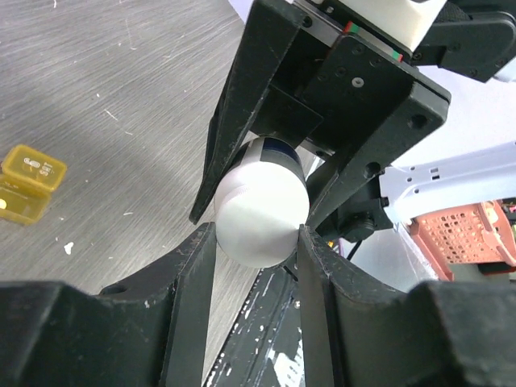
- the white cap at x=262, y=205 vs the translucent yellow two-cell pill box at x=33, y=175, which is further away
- The translucent yellow two-cell pill box.
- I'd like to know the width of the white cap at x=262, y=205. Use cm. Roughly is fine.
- Somewhere near 5cm.
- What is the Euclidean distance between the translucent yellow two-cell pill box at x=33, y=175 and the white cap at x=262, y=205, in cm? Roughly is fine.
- Around 22cm, point to point.
